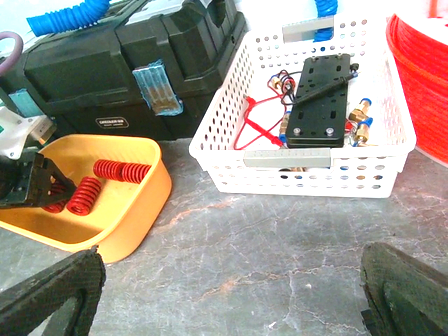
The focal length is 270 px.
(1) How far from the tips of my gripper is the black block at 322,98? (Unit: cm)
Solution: approximately 32.7 centimeters
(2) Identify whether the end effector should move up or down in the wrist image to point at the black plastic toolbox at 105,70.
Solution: up
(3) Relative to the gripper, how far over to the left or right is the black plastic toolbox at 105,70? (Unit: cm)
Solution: left: 16.0 centimeters
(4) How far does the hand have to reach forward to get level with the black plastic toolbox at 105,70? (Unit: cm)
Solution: approximately 30.0 centimeters
